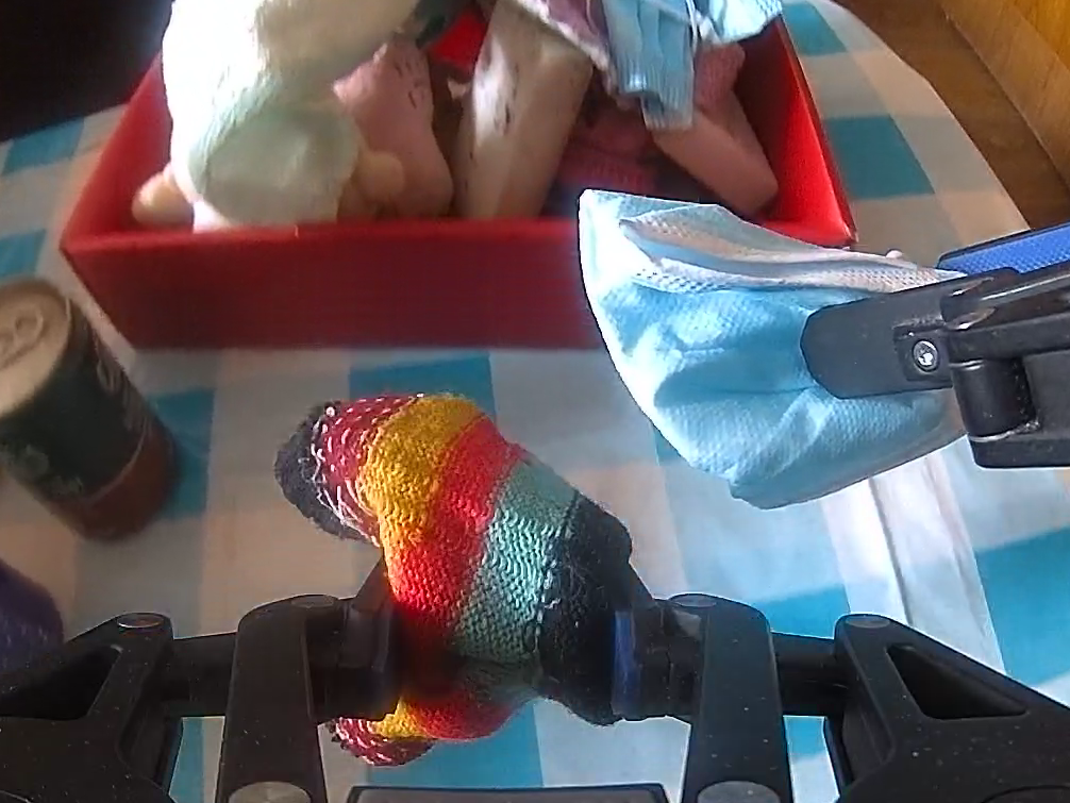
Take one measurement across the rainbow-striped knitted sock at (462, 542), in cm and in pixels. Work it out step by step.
Actual size ≈ 5.3 cm
Edge pixels: (429, 395), (503, 720)
Size in the image = √((503 − 429)² + (720 − 395)²) = 333 px
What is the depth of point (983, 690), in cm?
7.4
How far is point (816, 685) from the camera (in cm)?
8.7
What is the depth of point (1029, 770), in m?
0.06
